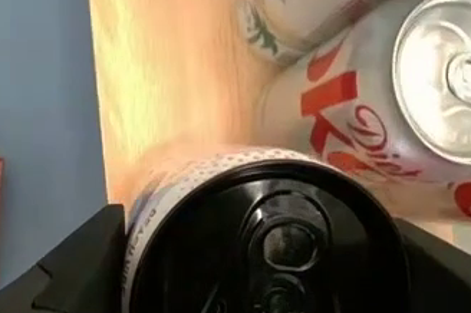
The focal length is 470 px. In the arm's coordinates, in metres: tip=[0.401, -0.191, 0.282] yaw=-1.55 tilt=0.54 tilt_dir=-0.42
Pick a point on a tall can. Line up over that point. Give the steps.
Tall can: at (266, 307)
Where the gripper would land: (265, 240)
Offset right in the picture ≈ -0.007 m
Offset up in the picture ≈ -0.012 m
Picture right, in the arm's axes = (cos(yaw), sin(yaw)) = (cos(-1.55), sin(-1.55)) = (0.021, -1.000)
Picture up, in the arm's axes = (-sin(yaw), cos(yaw)) = (1.000, 0.021)
Move = offset right * picture right + offset up * picture up = -0.007 * (0.021, -1.000) + (-0.012) * (1.000, 0.021) = (-0.012, 0.007) m
Goal = tip + move = (0.401, -0.191) + (-0.012, 0.007) = (0.389, -0.184) m
Length of the move = sqrt((-0.012)^2 + 0.007^2) = 0.014 m
Lined up before the move (within 0.02 m)? 0.014 < 0.02, so yes
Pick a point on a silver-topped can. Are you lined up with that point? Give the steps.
Silver-topped can: at (409, 101)
Where the gripper would land: (265, 240)
Offset right in the picture ≈ 0.048 m
Offset up in the picture ≈ 0.039 m
Picture right, in the arm's axes = (cos(yaw), sin(yaw)) = (cos(-1.55), sin(-1.55)) = (0.021, -1.000)
Picture up, in the arm's axes = (-sin(yaw), cos(yaw)) = (1.000, 0.021)
Move = offset right * picture right + offset up * picture up = 0.048 * (0.021, -1.000) + 0.039 * (1.000, 0.021) = (0.040, -0.047) m
Goal = tip + move = (0.401, -0.191) + (0.040, -0.047) = (0.441, -0.238) m
Length of the move = sqrt(0.040^2 + (-0.047)^2) = 0.062 m
Lined up (within 0.02 m)? 0.062 >= 0.02, so no
